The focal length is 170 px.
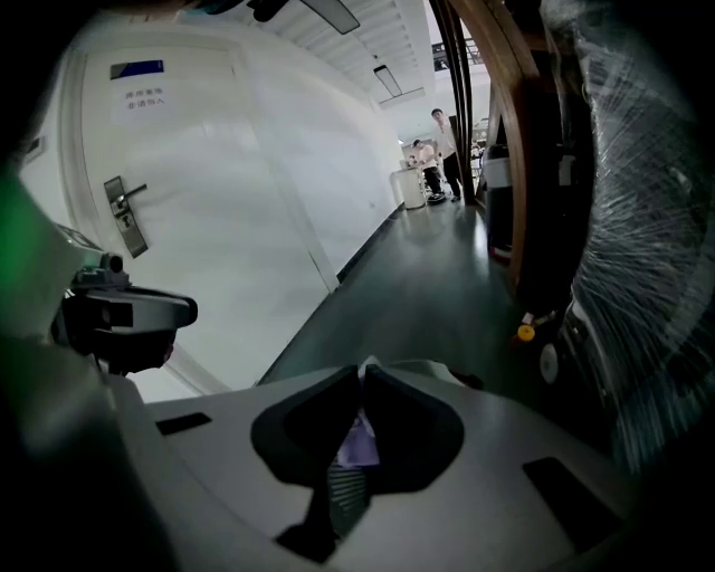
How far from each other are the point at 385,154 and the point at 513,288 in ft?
10.465

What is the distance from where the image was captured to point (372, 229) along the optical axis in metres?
2.021

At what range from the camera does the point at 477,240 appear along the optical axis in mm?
1249

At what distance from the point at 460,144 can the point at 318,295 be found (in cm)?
247.7

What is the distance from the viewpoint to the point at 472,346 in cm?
59.1

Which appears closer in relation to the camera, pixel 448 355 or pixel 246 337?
pixel 448 355

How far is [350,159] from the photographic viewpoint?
64.06 inches

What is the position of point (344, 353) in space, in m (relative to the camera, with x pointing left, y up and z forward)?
(0.090, -0.332, 0.784)

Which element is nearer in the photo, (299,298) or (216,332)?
(216,332)

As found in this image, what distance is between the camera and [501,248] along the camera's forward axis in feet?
3.007

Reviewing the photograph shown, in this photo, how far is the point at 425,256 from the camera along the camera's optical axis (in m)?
1.313

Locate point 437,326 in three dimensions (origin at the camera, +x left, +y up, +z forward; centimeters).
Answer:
(-34.5, -19.3, 73.7)

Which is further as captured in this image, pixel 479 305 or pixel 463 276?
pixel 463 276

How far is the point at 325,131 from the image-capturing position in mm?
1249

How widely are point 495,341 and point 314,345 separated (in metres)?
0.876

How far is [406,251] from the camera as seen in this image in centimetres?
148.9

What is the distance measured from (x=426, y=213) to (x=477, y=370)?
238.3 centimetres

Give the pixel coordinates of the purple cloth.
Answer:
(361, 441)
